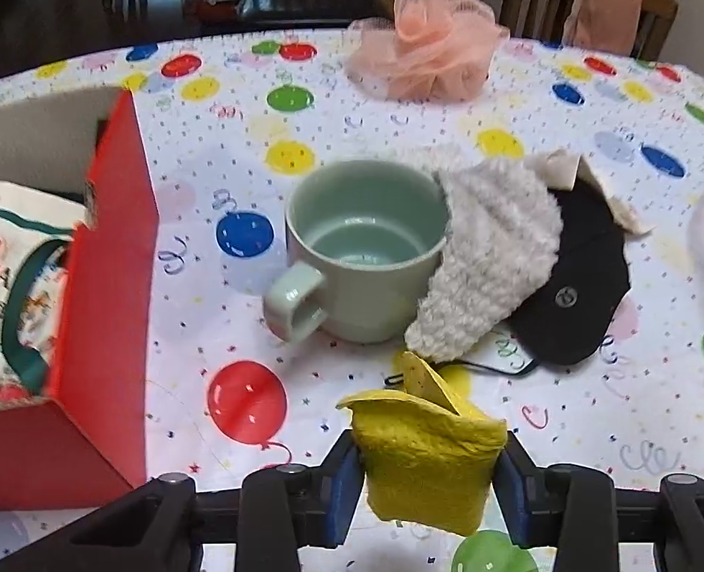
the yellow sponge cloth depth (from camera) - 12.4 cm
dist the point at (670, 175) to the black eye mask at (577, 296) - 25.1 cm
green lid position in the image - not in frame
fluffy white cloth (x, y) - (491, 260)
